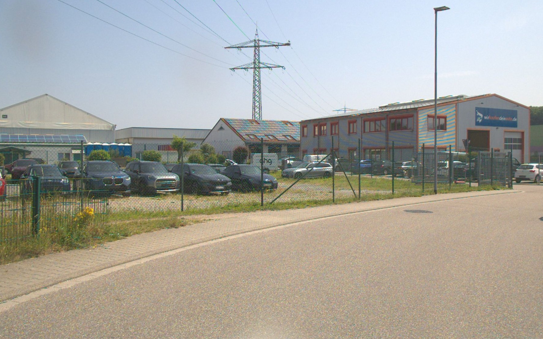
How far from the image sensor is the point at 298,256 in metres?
7.76

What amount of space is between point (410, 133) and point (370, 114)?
6731 mm

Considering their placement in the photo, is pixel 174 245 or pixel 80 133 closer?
pixel 174 245

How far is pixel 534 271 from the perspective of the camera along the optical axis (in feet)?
23.1

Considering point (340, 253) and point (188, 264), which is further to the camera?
point (340, 253)

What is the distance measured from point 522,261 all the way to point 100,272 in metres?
6.37

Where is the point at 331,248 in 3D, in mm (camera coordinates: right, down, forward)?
(1046, 1317, 8617)

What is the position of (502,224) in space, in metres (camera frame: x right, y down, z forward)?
(5.73, 1.31, 12.09)

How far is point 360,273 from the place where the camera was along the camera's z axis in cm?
677

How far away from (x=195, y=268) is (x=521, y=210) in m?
12.5

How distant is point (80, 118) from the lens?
260ft

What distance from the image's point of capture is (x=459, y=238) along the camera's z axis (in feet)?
32.3

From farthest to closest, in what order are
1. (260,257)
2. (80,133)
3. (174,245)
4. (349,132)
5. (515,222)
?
(80,133), (349,132), (515,222), (174,245), (260,257)

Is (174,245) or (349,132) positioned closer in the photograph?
(174,245)

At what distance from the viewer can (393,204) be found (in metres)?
15.8

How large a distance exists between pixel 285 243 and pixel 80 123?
77364 millimetres

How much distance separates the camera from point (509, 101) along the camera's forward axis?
2344 inches

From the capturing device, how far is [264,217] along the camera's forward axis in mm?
12085

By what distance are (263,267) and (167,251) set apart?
1.79m

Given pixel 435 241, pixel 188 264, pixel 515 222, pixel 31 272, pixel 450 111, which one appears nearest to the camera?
pixel 31 272

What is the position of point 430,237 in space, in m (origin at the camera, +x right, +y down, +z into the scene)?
(3.23, 1.32, 9.93)

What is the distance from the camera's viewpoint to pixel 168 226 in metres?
10.2

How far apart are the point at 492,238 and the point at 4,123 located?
7821cm
